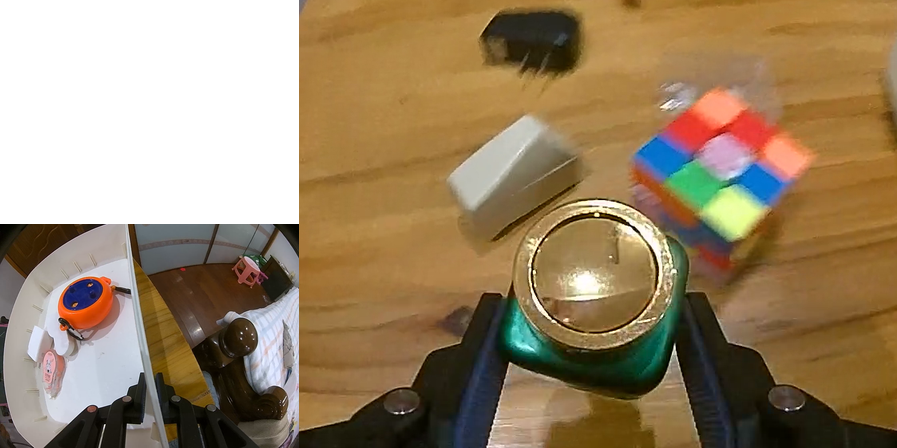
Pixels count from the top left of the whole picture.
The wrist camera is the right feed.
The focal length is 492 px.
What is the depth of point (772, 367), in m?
0.200
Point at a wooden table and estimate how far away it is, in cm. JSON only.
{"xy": [366, 271], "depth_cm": 23.7}
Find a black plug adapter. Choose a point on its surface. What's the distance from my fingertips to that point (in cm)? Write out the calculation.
Where the fingertips would meet: pixel (589, 309), depth ~ 13.1 cm
Black plug adapter: pixel (532, 37), depth ~ 28.6 cm
Forward = object depth - fingertip depth = 28.6 - 13.1 = 15.5 cm
Right of the fingertips ~ -3.5 cm
Down from the fingertips ~ -12.2 cm
Straight-line distance = sqrt(forward**2 + right**2 + down**2) = sqrt(15.5**2 + (-3.5)**2 + (-12.2)**2) = 20.0 cm
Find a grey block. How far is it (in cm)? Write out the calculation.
Pixel: (514, 185)
Edge pixels: (460, 214), (565, 140)
Span in the image = sqrt((565 - 460)**2 + (214 - 140)**2) = 128 px
Real span ~ 6.0 cm
Depth = focal length * real span / span in the image = 492 * 6.0 / 128 = 23.1 cm
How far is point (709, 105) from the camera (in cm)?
20.9
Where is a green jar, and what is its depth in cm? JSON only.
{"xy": [593, 351], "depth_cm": 9.2}
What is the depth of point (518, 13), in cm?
30.0
